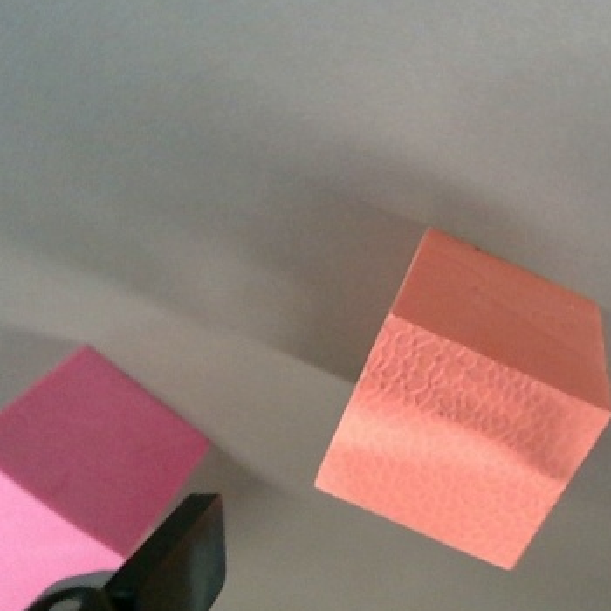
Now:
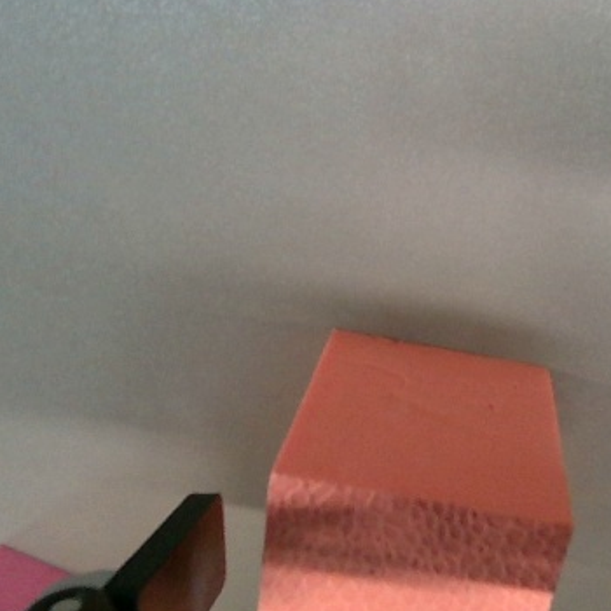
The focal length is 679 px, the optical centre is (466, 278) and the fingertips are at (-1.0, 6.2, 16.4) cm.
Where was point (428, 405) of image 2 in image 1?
[504, 303]
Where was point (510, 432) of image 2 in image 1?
[567, 340]
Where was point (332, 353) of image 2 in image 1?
[428, 244]
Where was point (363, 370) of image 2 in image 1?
[454, 263]
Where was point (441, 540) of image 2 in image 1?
[504, 400]
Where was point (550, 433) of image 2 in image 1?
[597, 351]
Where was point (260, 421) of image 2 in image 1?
[342, 290]
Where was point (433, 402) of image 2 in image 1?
[508, 302]
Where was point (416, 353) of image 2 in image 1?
[495, 263]
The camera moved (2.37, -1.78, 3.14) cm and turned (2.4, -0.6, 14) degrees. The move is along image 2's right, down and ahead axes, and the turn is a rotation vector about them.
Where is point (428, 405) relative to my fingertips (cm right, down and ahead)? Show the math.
In image 1: (504, 303)
Lens distortion: small
With the camera's turn undone = (504, 303) rotated by (-2.4, 0.6, -14) degrees = (520, 320)
Parallax in x = 520 - 428 = 92 px
Pixels from centre = 520 - 466 = 54 px
Depth = (focal length * move right - pixels from centre * move ahead) / parallax = (679 * 2.37 - 54 * 3.14) / 92 = (1609.23 - 169.56) / 92 = 1439.67 / 92 = 15.6 cm
Right of the camera = (x - centre x) * depth / focal length = (428 - 466) * 15.6 / 679 = -0.9 cm
Down from the camera = (y - centre y) * depth / focal length = (405 - 278) * 15.6 / 679 = 2.9 cm
Offset = (right, down, depth) - fingertips = (-0.9, 2.9, 15.6) - (-1.0, 6.2, 16.4) = (0.1, -3.3, -0.8) cm
Would closing now pinch that exact spot? no
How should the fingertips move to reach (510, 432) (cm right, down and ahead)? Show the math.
In image 1: (567, 340)
Lens distortion: small
With the camera's turn undone = (567, 340) rotated by (-2.4, 0.6, -14) degrees = (590, 341)
Parallax in y = 341 - 432 = -91 px
Pixels from centre = 341 - 278 = 63 px
Depth = (focal length * move down - pixels from centre * move ahead) / parallax = (679 * (-1.78) - 63 * 3.14) / (-91) = (-1208.62 - 197.82) / (-91) = -1406.44 / (-91) = 15.5 cm
Right of the camera = (x - centre x) * depth / focal length = (510 - 466) * 15.5 / 679 = 1.0 cm
Down from the camera = (y - centre y) * depth / focal length = (432 - 278) * 15.5 / 679 = 3.5 cm
Offset = (right, down, depth) - fingertips = (1.0, 3.5, 15.5) - (-1.0, 6.2, 16.4) = (2.0, -2.7, -0.9) cm
Would closing now pinch that exact spot? no
